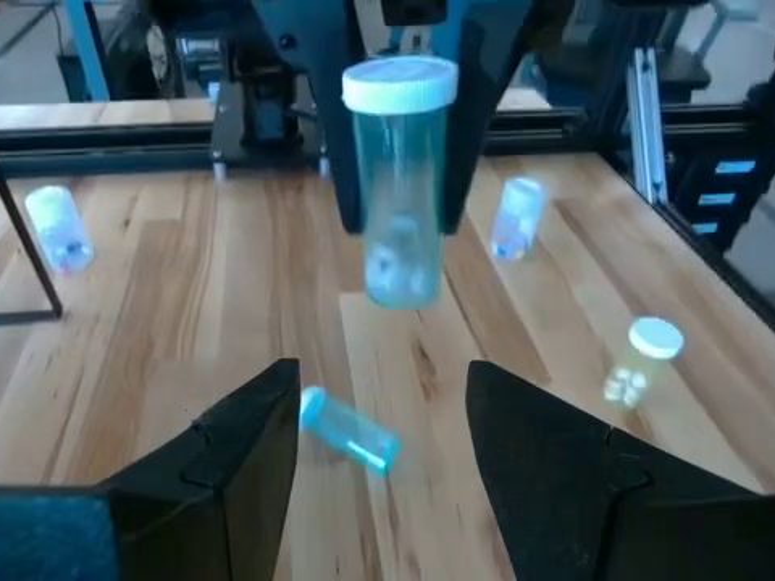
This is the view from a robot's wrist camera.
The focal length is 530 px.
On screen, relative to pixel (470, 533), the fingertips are higher.
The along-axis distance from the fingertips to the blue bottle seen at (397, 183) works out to 4.8 centimetres.
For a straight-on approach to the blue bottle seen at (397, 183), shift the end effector 0.4 centimetres right and 3.5 centimetres up.
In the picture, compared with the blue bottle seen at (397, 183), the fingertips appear lower.
